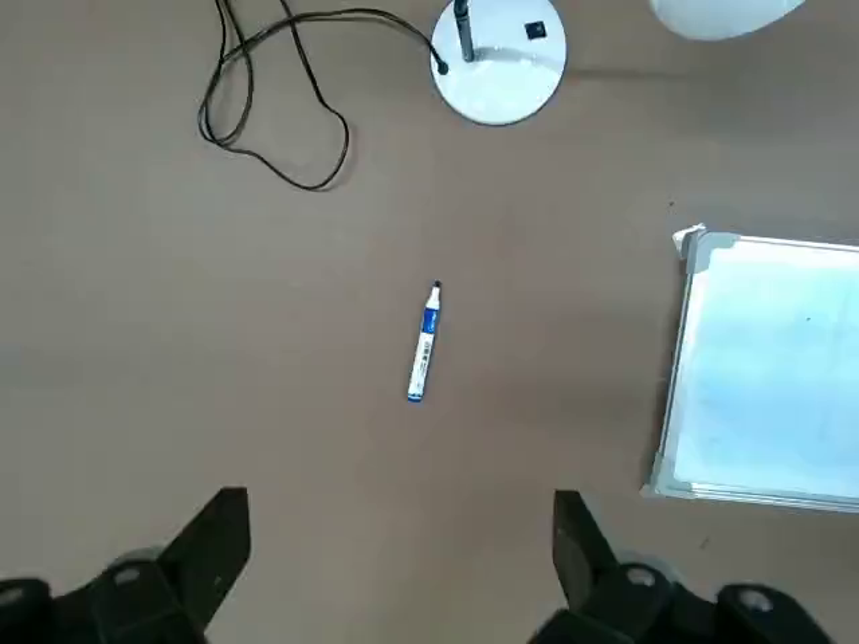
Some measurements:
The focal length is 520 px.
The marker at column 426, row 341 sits 42.0 cm from the gripper's fingertips.
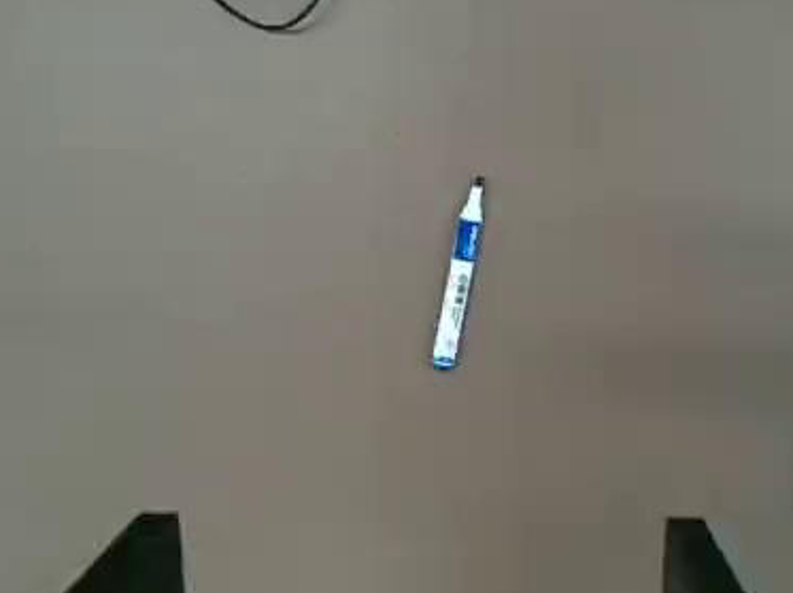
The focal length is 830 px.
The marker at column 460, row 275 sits 41.4 cm from the gripper's fingertips.
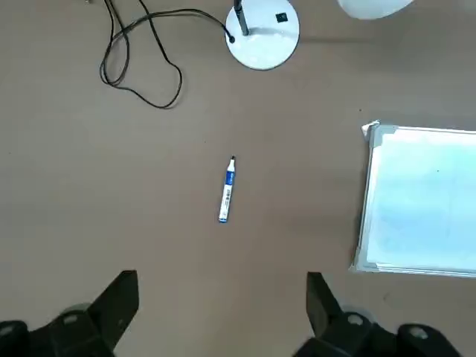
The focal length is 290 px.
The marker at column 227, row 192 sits 42.5 cm from the gripper's fingertips.
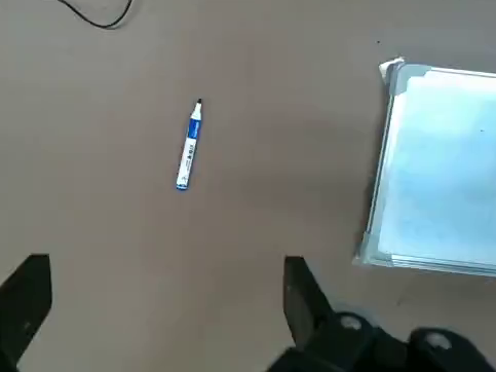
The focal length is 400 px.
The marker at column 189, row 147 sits 42.2 cm from the gripper's fingertips.
